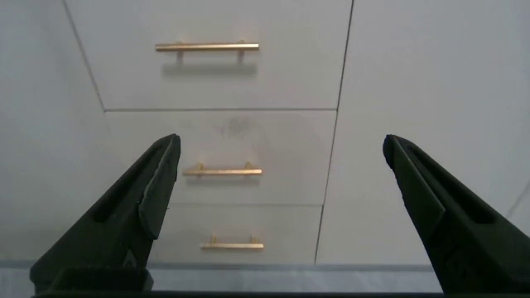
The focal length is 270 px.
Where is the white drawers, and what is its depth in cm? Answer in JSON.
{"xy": [224, 83], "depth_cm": 43.6}
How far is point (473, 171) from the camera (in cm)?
55.5
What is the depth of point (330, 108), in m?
0.46
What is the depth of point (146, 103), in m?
0.46
